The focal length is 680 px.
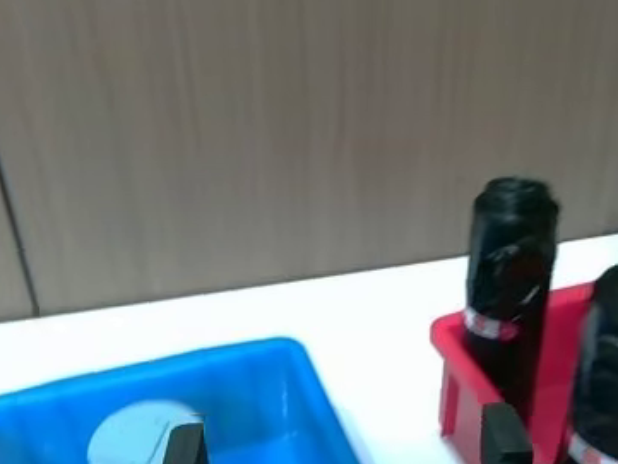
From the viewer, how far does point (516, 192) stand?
0.319m

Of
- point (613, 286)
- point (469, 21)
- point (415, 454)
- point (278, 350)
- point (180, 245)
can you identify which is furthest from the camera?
point (180, 245)

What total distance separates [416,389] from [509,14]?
0.905ft

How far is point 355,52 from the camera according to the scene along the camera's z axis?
47.2 centimetres

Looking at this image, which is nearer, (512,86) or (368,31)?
(368,31)

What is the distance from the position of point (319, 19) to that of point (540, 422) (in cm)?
29.5

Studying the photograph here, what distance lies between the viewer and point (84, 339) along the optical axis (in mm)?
491

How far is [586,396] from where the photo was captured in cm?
25.8

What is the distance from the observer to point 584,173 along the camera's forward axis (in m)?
0.574

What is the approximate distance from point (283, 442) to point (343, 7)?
28.4 cm

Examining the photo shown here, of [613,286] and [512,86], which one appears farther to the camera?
[512,86]

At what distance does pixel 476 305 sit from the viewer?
0.341m

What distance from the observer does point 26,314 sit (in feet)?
1.669

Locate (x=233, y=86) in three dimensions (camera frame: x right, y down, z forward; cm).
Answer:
(-5.2, -10.0, 46.4)

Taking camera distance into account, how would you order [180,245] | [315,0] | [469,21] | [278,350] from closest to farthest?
[278,350], [315,0], [469,21], [180,245]

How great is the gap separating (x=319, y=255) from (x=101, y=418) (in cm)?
24.2

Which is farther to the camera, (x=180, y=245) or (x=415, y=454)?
(x=180, y=245)

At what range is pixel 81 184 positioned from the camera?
0.471 meters

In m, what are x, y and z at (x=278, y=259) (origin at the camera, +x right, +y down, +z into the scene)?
(-0.024, 0.022, 0.541)

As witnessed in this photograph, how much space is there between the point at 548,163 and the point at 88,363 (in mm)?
393

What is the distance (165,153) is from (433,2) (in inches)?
8.52

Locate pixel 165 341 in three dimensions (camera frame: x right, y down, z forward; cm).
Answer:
(-10.4, 7.9, 49.0)

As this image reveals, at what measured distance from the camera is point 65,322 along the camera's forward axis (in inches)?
19.93
